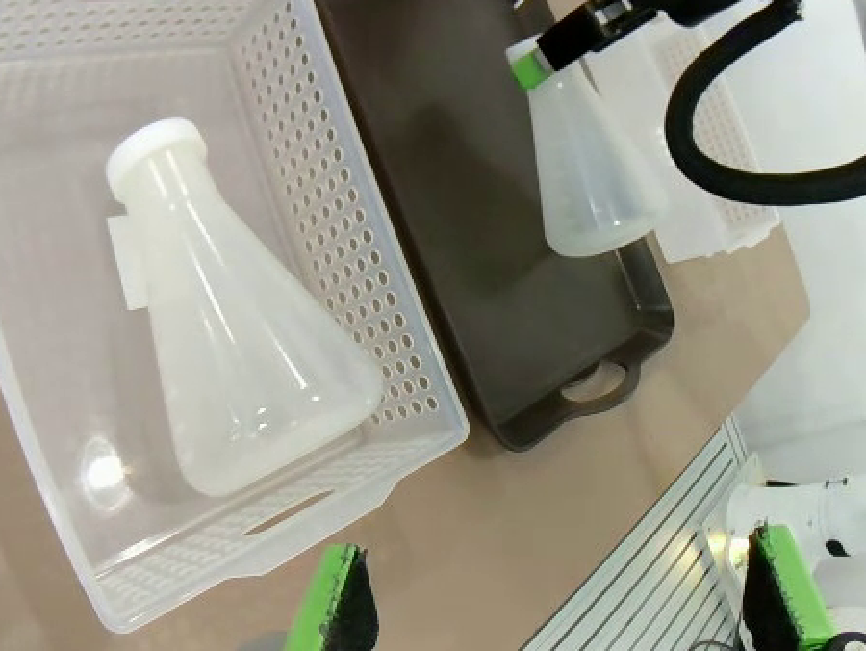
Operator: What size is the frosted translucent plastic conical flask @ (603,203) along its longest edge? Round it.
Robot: 12 cm
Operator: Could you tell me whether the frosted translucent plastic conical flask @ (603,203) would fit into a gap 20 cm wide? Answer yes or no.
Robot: yes
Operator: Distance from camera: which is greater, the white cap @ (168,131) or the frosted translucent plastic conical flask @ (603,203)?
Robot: the frosted translucent plastic conical flask
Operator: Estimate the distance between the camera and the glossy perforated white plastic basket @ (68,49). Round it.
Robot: 29 cm
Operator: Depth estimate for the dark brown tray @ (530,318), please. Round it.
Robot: 54 cm
